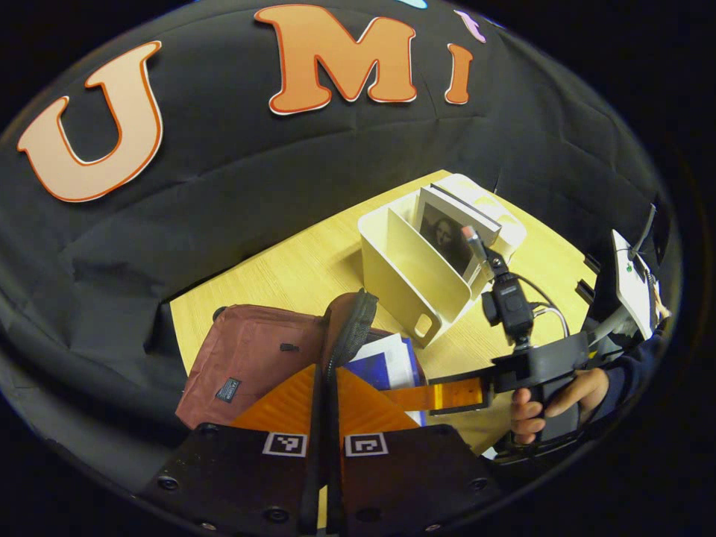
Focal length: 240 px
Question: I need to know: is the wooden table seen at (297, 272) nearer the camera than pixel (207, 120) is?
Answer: no

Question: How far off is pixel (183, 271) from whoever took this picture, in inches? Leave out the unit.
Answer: 18.5

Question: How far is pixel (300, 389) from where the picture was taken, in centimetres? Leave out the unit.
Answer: 10.2

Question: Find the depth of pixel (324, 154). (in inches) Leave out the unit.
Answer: 18.3

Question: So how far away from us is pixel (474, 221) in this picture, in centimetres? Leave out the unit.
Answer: 34.6

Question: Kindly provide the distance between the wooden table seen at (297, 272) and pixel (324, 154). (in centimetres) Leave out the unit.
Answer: 33.1

